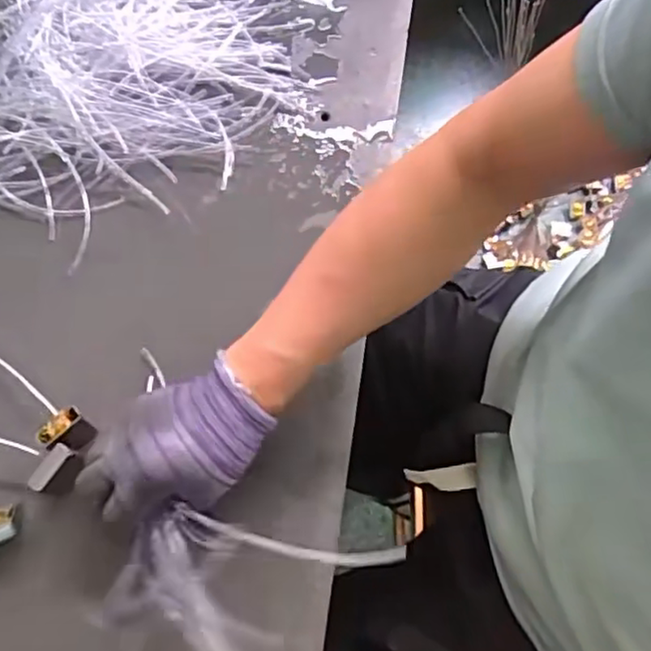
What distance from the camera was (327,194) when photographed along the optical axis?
563mm

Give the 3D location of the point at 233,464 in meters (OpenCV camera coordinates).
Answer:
(-0.060, 0.084, 0.427)

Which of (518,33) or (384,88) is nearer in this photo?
(384,88)

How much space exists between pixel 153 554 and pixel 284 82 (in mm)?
422

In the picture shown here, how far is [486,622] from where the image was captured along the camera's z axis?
49.3 cm

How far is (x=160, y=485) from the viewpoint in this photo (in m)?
0.407

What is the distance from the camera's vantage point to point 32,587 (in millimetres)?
476

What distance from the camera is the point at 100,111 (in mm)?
549

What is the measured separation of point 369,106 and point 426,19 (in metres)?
1.273

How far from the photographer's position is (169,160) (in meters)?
0.568

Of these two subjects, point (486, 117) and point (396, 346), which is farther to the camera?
point (396, 346)

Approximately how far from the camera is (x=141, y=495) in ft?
1.332

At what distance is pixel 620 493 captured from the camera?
0.312 m

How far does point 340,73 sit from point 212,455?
1.286 feet

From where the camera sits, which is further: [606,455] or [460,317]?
[460,317]

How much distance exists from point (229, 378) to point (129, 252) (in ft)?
0.623

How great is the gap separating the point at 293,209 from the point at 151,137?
0.497 ft

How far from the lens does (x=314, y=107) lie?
0.594 meters

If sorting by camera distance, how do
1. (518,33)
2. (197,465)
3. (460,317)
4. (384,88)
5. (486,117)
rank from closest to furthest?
1. (486,117)
2. (197,465)
3. (460,317)
4. (384,88)
5. (518,33)

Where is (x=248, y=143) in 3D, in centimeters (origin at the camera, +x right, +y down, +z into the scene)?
(-7.2, -16.9, 56.9)

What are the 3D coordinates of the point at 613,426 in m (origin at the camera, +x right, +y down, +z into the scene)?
(0.128, 0.042, 0.309)

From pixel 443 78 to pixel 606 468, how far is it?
1.407 meters

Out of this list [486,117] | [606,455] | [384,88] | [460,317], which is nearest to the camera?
[606,455]
